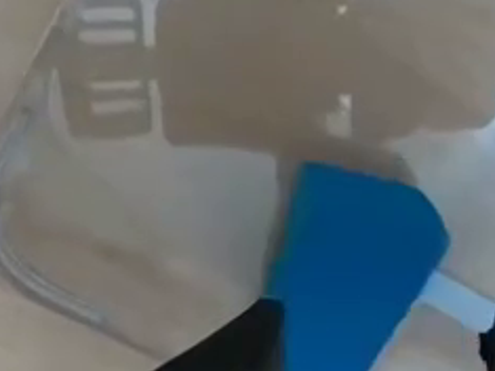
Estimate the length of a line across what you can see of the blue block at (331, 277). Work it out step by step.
Physical size ≈ 3.3 cm
Endpoints: (274, 261), (413, 301)
Apparent size = √((413 − 274)² + (301 − 261)²) = 145 px
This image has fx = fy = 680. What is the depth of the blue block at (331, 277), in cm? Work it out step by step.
Distance from the camera = focal length × physical size / apparent size = 680 × 3.3 / 145 = 15.5 cm
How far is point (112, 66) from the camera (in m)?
0.148
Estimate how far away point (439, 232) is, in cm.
15.0
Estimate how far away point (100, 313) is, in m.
0.171
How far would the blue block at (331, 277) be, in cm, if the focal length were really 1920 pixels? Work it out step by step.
Distance from the camera = focal length × physical size / apparent size = 1920 × 3.3 / 145 = 43.7 cm
